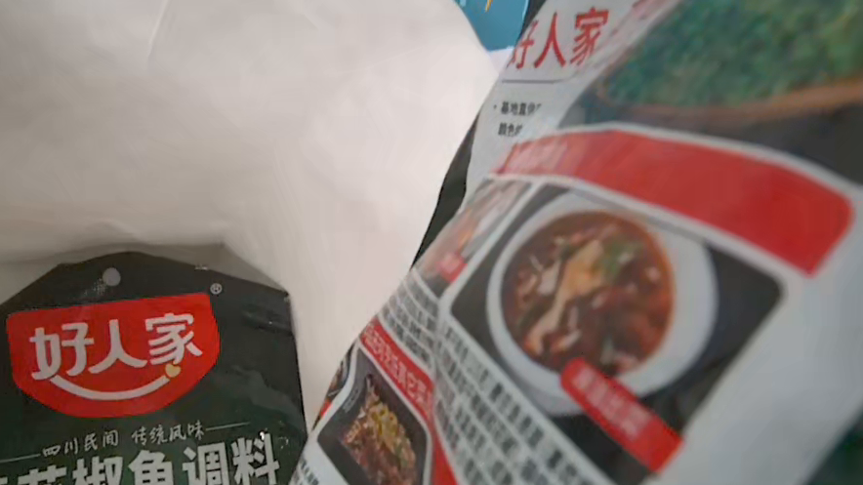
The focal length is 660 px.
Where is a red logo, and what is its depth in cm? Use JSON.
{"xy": [111, 359], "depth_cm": 32.6}
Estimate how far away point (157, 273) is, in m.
0.339
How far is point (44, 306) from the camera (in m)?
0.331
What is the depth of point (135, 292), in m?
0.336
